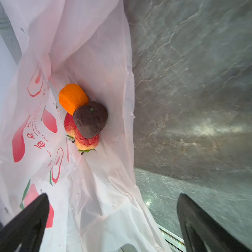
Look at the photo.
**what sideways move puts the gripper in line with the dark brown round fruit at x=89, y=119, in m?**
0.034 left

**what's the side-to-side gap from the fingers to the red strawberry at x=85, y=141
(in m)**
0.048 left

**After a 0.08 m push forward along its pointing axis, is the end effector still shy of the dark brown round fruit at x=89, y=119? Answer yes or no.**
Yes

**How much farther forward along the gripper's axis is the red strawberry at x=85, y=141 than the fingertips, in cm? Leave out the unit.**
16.1

